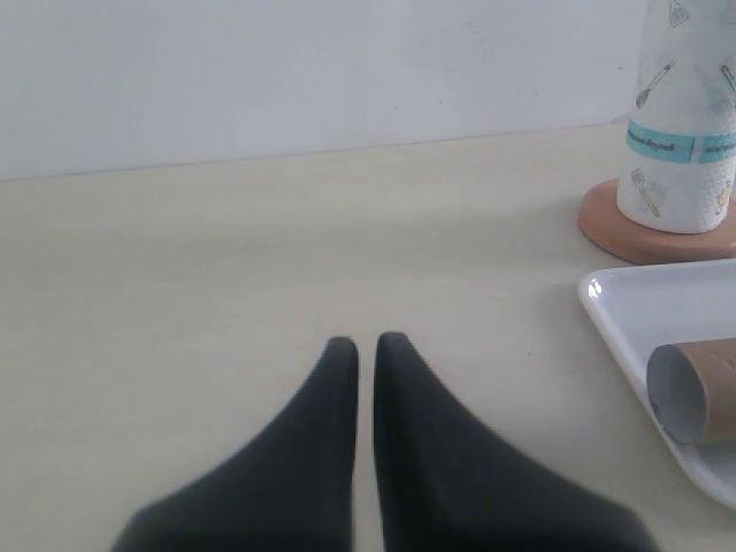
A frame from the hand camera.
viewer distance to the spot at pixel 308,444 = 3 in
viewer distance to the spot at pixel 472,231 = 20 in
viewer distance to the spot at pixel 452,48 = 25 in
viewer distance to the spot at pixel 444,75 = 25 in
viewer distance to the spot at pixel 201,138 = 26 in
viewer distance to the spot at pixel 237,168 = 26 in
